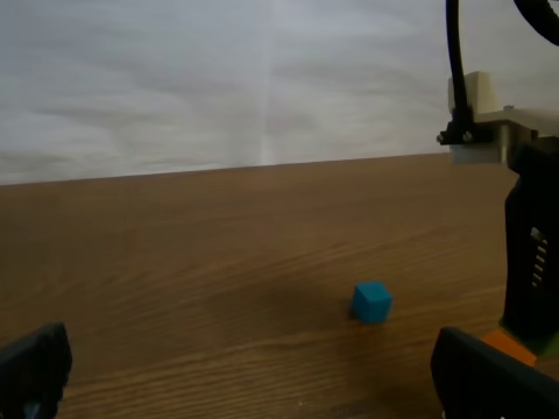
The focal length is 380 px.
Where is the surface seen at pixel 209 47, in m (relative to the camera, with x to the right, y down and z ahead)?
(-0.107, -0.245, 0.560)

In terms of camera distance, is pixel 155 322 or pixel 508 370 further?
pixel 155 322

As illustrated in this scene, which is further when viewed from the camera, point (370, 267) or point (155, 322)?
point (370, 267)

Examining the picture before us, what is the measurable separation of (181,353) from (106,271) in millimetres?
141

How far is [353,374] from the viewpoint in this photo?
31.3 centimetres

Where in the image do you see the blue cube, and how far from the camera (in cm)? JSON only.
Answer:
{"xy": [372, 302], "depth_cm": 35.9}

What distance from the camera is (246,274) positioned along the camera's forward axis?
41.3 centimetres

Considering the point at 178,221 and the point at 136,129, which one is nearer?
the point at 178,221

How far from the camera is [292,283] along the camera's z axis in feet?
1.336

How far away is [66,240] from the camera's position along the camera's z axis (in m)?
0.433

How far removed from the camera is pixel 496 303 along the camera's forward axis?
1.360 feet

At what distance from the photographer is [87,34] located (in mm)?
491

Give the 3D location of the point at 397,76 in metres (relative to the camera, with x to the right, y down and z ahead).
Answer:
(0.214, -0.244, 0.709)

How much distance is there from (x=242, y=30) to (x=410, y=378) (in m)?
0.507

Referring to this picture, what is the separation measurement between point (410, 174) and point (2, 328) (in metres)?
0.659

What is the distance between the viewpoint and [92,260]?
405 millimetres

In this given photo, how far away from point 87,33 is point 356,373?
525mm

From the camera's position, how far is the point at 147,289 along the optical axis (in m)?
0.375
